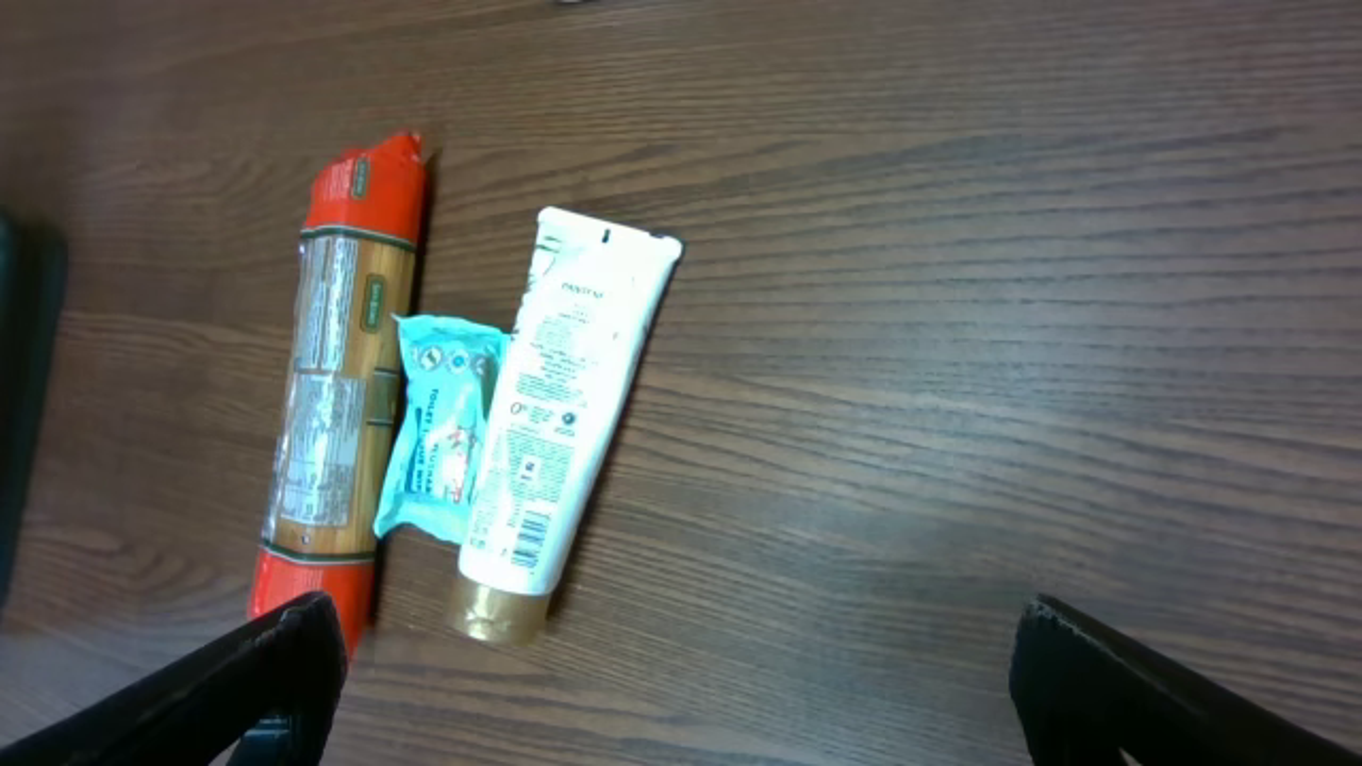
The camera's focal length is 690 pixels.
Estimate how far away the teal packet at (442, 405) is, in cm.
37.4
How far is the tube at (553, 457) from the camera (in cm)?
33.9
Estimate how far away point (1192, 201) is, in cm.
27.6
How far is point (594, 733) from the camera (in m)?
0.343
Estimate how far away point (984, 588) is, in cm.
28.7
